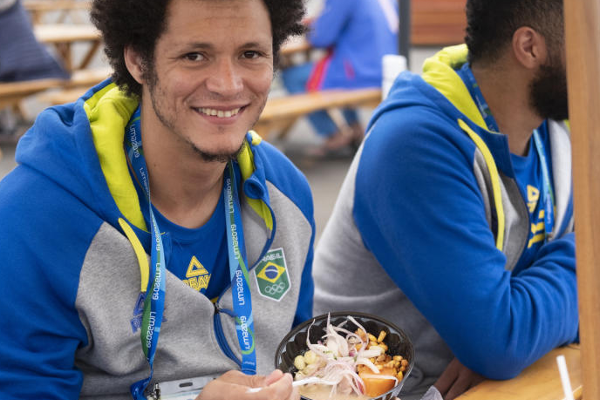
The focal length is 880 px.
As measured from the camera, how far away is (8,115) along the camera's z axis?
8.76m

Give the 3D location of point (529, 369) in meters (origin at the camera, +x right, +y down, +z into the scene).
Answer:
(0.53, 0.39, 2.01)

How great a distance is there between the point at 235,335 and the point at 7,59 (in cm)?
669

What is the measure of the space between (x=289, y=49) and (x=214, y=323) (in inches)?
291

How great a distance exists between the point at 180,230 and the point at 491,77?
986 millimetres

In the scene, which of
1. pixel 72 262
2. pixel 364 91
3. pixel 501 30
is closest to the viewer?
pixel 72 262

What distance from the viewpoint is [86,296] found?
1.58 metres

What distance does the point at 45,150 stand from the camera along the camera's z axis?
5.42 ft

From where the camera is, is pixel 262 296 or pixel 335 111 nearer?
pixel 262 296

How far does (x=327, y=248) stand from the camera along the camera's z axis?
2473mm

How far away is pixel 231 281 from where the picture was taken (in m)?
1.77

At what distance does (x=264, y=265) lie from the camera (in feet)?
6.16

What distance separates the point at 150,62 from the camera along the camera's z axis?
68.2 inches

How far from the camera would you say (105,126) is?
5.67ft

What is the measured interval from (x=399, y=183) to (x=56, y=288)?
2.87ft

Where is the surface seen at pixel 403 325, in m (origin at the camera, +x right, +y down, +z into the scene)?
(0.27, 0.33, 2.30)

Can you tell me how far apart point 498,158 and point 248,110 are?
77cm

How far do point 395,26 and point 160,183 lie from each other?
257 inches

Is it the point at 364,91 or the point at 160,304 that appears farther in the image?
the point at 364,91

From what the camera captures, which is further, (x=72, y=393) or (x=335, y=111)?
(x=335, y=111)

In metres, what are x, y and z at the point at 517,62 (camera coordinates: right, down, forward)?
(0.56, -0.35, 2.26)

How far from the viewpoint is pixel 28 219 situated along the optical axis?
1.57 meters

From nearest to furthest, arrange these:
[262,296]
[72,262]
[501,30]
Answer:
[72,262], [262,296], [501,30]
